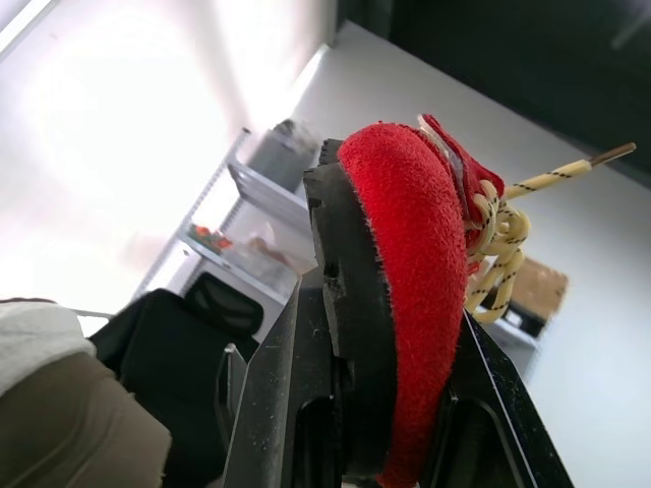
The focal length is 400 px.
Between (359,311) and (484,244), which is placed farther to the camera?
(484,244)

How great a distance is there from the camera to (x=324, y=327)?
66 mm

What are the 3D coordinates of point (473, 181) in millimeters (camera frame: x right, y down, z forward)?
(34, -14, 92)

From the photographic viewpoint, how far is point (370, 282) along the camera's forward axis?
63 millimetres

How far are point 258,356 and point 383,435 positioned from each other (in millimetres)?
23

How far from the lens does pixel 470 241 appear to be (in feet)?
0.300

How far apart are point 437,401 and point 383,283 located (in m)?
0.019

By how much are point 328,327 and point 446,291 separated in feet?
0.065

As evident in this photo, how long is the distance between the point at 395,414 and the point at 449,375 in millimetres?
10

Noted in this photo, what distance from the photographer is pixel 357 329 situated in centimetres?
6.1

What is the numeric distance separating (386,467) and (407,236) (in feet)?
0.124

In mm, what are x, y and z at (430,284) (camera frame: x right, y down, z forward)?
(16, 6, 61)

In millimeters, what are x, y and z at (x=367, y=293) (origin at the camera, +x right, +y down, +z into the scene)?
(7, 8, 63)

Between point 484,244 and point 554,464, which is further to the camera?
point 484,244

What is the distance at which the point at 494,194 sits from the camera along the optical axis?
9.6 centimetres

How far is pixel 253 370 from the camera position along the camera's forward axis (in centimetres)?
6.1

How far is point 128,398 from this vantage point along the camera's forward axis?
0.205 metres

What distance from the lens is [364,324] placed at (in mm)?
61

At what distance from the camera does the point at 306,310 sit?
69 mm

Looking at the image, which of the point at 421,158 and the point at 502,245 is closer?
the point at 421,158
